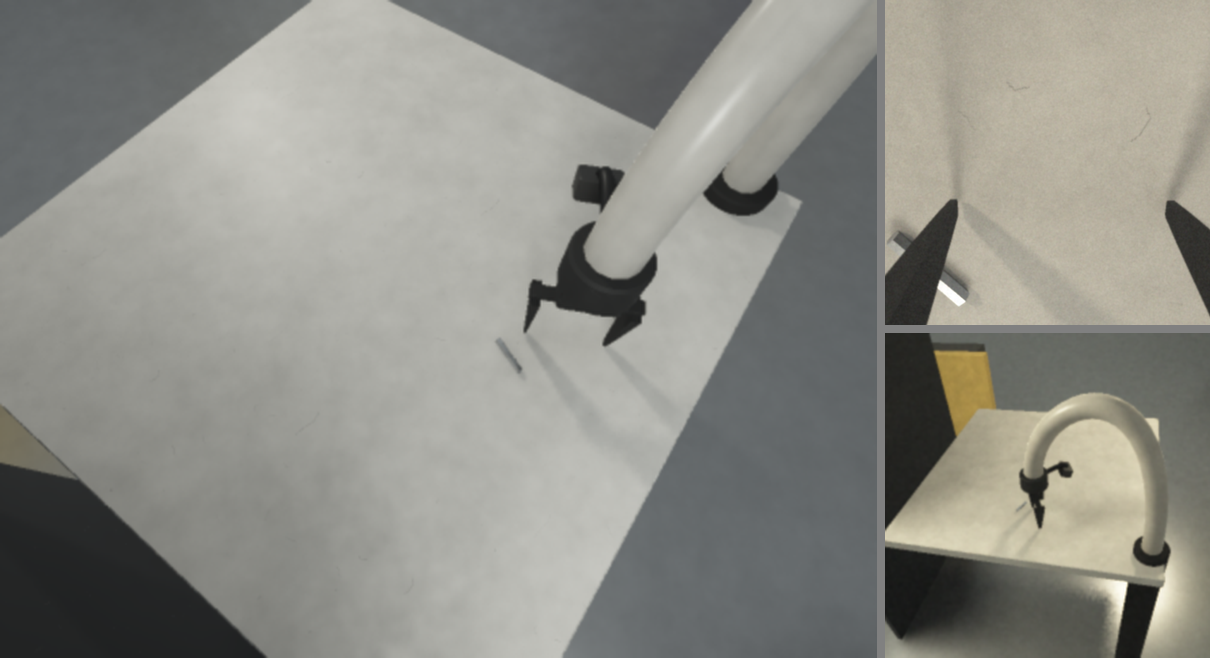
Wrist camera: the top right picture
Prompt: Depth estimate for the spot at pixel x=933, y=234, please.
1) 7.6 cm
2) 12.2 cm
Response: 2

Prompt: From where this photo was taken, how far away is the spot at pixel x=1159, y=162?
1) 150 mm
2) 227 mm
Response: 1

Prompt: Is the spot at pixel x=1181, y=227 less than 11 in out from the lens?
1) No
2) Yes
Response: 2

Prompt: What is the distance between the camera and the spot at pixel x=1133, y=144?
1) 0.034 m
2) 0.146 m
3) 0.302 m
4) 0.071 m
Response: 2

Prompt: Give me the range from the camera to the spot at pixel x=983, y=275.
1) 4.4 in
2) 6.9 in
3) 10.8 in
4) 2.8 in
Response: 2

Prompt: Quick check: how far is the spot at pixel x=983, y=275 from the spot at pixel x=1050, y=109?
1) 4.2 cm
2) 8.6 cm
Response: 2

